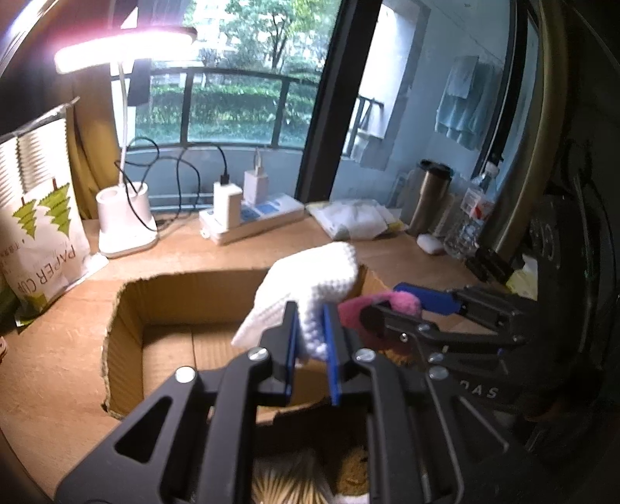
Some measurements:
> From where this photo was taken, how far away is the point at <228, 252>? Report lengths in cm. Roughly is fine. Leave out the unit.
34
> Which object lies further away from the lens, the point at <461, 340> or the point at <375, 265>?
point at <375, 265>
> How far off is the point at <275, 81> from whoever took this picture? Report lengths in cm. Roughly is fine. Leave out the unit.
43
> From the point at <266, 211>, how far is the point at <343, 81>? Report lengths in cm. Roughly is fine. Leave out the unit.
33
> Please determine how far apart the point at <275, 81> and the point at <461, 340> are. Report lengths in cm. Roughly is fine. Leave out the unit.
56
> Estimate the distance that separates the point at <375, 265> and the point at <228, 252>. Report lengths in cm. Roughly is fine. Leave out the unit.
24
> Guess how far the point at <436, 251> is from the lens. Report lengths in cm. Roughly is fine. Leave out the unit.
45
